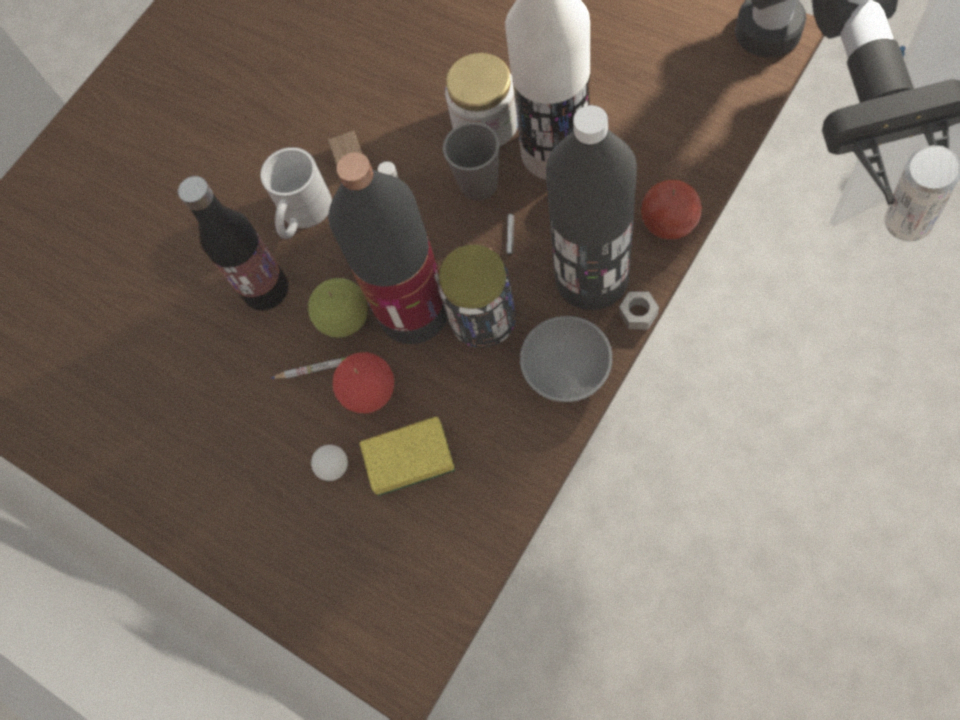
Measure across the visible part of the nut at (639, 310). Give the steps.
True span ≈ 4.3 cm
Edge pixels: (619, 310), (657, 310)
Span in the image = 657 - 619 = 38 px
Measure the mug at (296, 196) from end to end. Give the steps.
True span ≈ 9.8 cm
Edge pixels: (275, 153), (310, 226)
Span in the image = √((310 - 275)² + (226 - 153)²) = 81 px
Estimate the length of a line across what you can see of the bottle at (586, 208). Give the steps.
True span ≈ 8.3 cm
Edge pixels: (549, 208), (633, 208)
Span in the image = 633 - 549 = 84 px
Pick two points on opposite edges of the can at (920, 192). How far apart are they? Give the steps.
True span ≈ 5.3 cm
Edge pixels: (898, 181), (945, 205)
Span in the image = √((945 - 898)² + (205 - 181)²) = 53 px
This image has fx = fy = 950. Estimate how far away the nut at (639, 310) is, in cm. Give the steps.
Depth = focal length × true span / span in the image = 950 × 4.3 / 38 = 107.5 cm
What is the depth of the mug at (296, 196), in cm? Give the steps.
Depth = focal length × true span / span in the image = 950 × 9.8 / 81 = 114.9 cm
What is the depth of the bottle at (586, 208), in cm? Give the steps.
Depth = focal length × true span / span in the image = 950 × 8.3 / 84 = 93.9 cm
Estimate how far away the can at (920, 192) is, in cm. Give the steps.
Depth = focal length × true span / span in the image = 950 × 5.3 / 53 = 95.0 cm
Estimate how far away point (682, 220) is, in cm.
109.1
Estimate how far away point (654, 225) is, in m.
1.104
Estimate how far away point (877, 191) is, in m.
2.071
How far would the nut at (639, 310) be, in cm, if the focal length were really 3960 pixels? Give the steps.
Depth = focal length × true span / span in the image = 3960 × 4.3 / 38 = 448.1 cm
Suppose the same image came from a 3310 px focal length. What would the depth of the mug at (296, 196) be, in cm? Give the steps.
Depth = focal length × true span / span in the image = 3310 × 9.8 / 81 = 400.5 cm
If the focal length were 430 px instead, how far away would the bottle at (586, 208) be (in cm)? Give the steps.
Depth = focal length × true span / span in the image = 430 × 8.3 / 84 = 42.5 cm
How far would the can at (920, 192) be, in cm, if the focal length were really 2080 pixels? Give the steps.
Depth = focal length × true span / span in the image = 2080 × 5.3 / 53 = 208.0 cm
